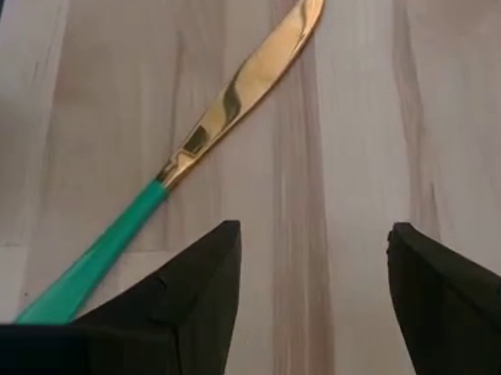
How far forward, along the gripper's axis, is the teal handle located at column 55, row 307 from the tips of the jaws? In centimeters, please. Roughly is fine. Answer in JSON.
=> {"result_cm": 6}
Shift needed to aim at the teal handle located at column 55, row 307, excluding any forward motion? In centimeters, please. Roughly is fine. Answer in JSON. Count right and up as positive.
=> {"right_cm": -11, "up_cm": -7}
